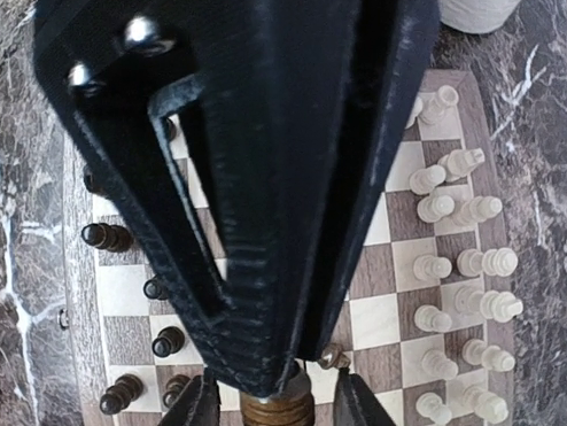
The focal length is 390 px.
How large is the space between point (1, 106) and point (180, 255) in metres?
0.288

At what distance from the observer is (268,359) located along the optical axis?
63 millimetres

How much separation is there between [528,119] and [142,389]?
34.4 cm

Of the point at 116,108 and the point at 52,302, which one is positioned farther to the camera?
the point at 52,302

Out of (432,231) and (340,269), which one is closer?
(340,269)

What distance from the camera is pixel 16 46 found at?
0.842ft

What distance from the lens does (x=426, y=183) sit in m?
0.219

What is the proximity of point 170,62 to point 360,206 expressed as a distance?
4.0cm

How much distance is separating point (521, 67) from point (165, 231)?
0.334 metres

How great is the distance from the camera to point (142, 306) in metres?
0.218

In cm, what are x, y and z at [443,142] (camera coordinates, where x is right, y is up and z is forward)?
(10.5, 4.5, 24.0)

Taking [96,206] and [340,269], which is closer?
[340,269]

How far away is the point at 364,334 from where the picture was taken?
0.223m

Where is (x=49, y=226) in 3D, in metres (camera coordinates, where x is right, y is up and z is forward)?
(-0.164, -0.011, 0.243)

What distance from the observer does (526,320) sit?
0.255 metres

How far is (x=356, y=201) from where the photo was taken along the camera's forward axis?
0.211ft

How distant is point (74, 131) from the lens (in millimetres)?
68

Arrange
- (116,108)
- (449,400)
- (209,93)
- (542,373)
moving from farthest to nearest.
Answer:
(542,373) > (449,400) > (116,108) > (209,93)

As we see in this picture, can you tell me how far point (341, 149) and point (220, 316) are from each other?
37mm

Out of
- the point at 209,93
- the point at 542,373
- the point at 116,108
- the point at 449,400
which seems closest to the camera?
the point at 209,93

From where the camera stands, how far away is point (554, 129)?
0.275m

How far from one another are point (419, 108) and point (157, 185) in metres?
0.207

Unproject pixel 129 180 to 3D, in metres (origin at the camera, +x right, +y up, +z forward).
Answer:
(-0.029, 0.006, 0.069)
